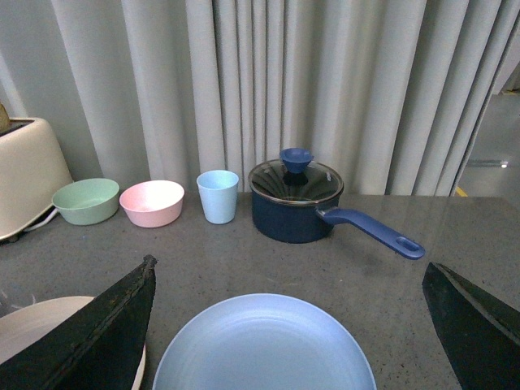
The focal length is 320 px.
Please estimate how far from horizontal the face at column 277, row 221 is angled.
~85°.
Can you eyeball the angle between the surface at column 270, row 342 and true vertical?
~88°.
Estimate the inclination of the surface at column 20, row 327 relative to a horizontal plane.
~35°.
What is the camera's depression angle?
~29°.
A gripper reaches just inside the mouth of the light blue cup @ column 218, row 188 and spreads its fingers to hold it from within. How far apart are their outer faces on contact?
~80 mm.
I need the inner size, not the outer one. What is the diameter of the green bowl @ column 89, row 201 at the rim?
~106 mm.
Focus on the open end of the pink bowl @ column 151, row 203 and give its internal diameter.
~111 mm.
